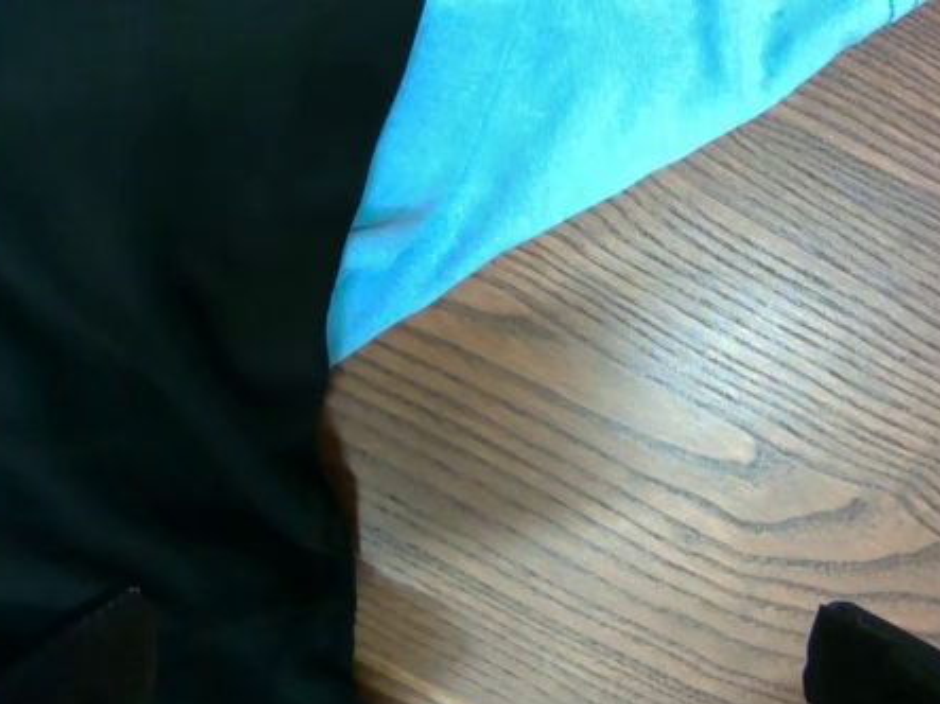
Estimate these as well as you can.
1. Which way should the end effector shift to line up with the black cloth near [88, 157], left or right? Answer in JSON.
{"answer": "left"}
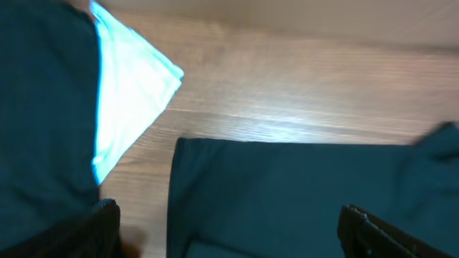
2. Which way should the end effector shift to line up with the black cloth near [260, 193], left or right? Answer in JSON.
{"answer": "right"}
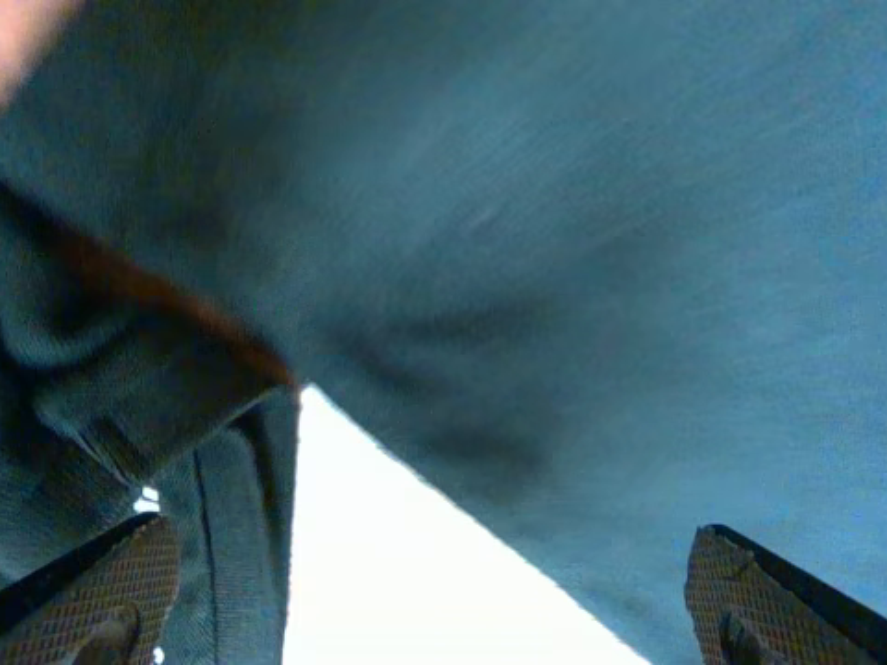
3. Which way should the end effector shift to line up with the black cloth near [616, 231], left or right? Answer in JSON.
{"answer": "right"}
